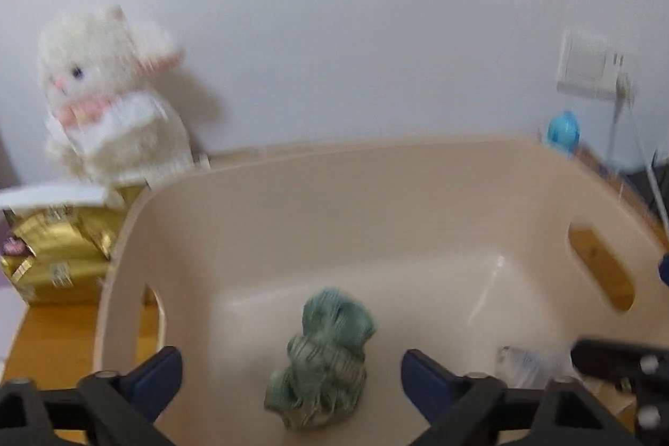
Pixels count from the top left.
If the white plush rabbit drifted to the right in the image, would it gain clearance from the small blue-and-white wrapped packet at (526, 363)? no
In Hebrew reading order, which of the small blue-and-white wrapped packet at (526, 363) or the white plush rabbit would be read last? the white plush rabbit
